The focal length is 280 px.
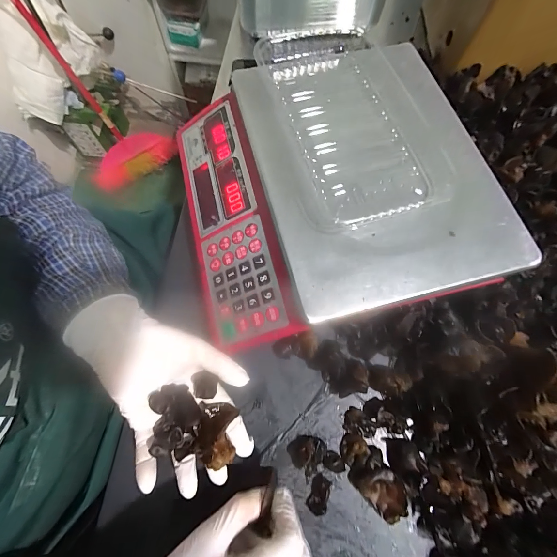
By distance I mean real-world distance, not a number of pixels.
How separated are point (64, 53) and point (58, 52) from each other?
1.5 cm

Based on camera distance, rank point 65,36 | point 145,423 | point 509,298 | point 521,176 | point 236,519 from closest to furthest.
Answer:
point 236,519
point 145,423
point 509,298
point 521,176
point 65,36

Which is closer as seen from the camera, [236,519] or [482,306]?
[236,519]

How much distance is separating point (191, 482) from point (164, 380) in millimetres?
87

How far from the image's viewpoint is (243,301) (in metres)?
0.276

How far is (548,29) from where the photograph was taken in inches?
13.24

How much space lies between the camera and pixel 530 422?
0.275 meters

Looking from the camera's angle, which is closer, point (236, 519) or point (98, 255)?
point (236, 519)

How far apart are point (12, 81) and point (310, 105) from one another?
114.8 cm

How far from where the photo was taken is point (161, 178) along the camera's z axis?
129.6cm

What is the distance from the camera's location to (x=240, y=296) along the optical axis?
277 mm

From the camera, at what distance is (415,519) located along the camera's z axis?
0.886 ft

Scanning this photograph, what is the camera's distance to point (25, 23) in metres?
0.841

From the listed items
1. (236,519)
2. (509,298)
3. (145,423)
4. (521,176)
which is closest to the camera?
(236,519)

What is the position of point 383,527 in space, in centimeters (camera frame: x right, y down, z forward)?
(10.1, 23.9, 26.7)

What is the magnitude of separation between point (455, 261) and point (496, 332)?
120 millimetres

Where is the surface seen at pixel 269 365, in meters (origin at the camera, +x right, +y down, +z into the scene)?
(-0.010, 0.096, 0.307)

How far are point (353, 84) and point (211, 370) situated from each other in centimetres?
33.2

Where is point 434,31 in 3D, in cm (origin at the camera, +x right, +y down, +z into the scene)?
(25.3, -40.1, 45.1)

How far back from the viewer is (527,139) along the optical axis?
1.086 feet

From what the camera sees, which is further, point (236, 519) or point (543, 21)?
point (543, 21)

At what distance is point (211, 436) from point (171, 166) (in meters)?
1.286

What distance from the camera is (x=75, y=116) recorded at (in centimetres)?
105.6
